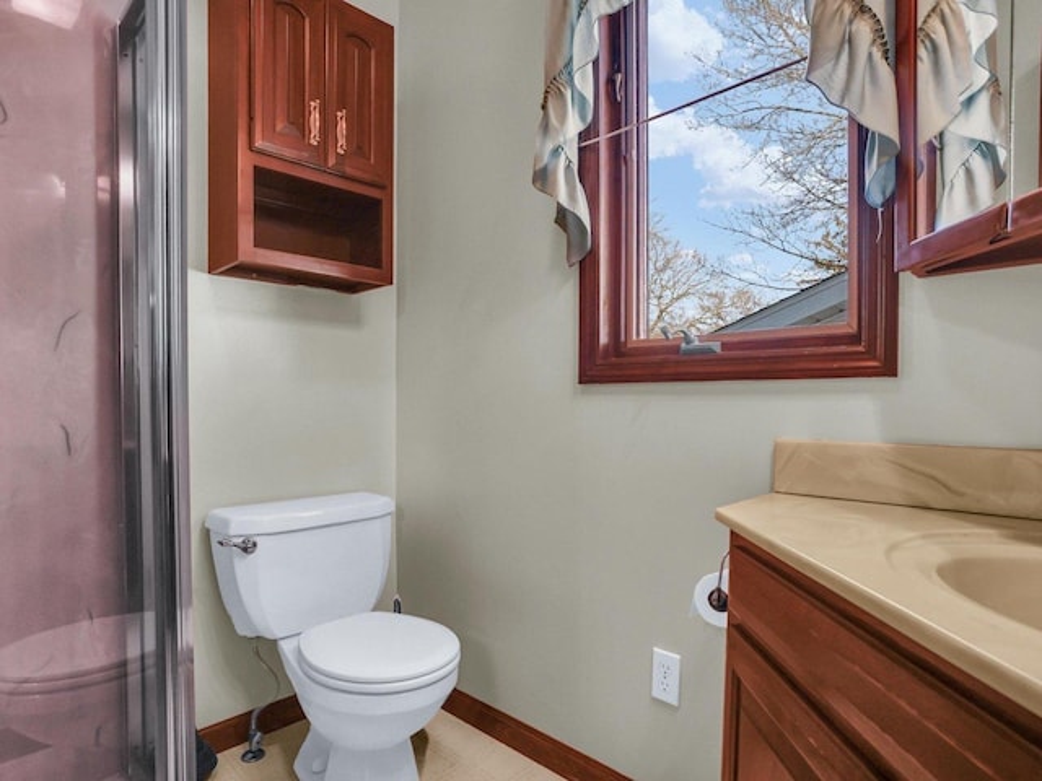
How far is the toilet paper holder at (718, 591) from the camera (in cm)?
123.6
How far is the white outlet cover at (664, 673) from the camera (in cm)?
144.2
